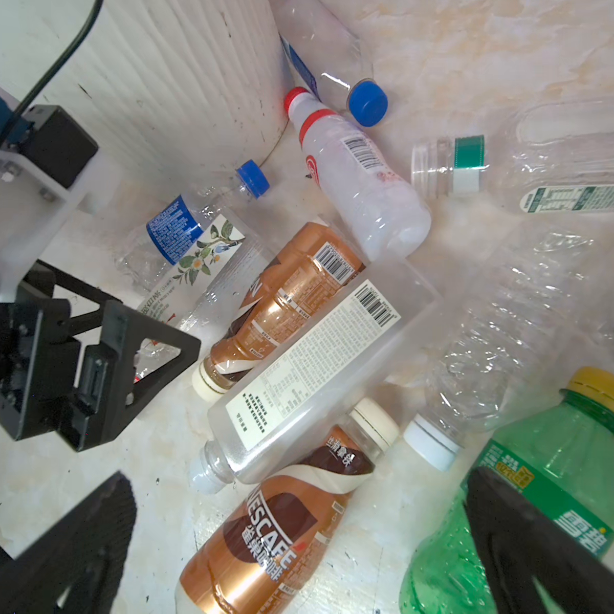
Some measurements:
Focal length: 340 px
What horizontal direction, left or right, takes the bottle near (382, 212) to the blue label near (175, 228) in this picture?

Left

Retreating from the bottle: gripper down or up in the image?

Down

